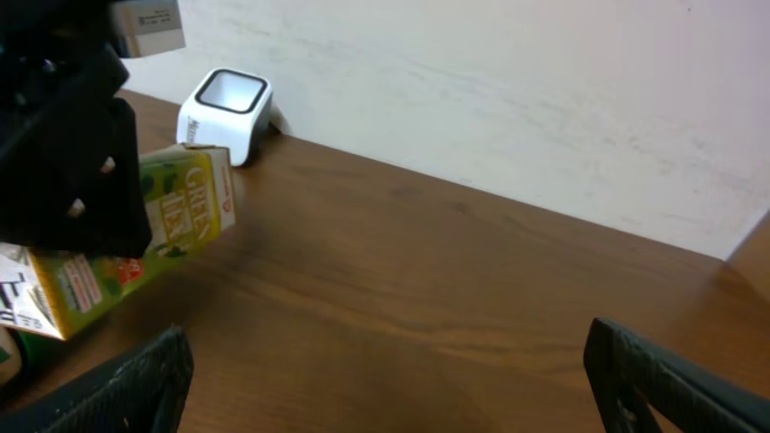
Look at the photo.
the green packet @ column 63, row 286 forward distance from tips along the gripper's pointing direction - 7.8 centimetres
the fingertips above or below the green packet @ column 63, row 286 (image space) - below
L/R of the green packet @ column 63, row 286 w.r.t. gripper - left
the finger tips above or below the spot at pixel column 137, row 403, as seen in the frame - above
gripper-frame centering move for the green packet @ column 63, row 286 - 15.0 centimetres to the left, 3.5 centimetres down
